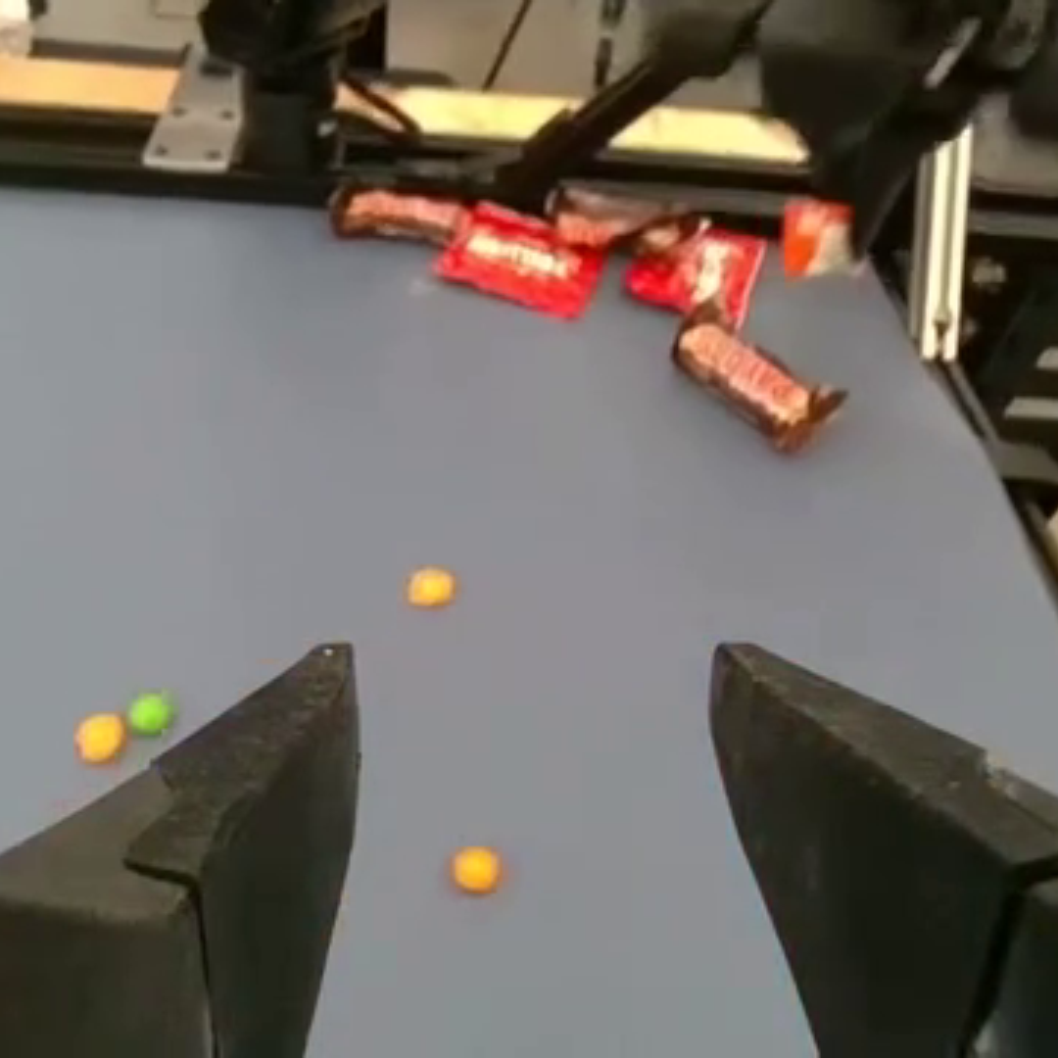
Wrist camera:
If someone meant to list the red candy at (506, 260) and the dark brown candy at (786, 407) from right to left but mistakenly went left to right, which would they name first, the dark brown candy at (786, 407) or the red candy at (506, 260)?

the red candy

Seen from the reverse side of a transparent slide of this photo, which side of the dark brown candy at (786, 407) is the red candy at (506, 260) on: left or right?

right

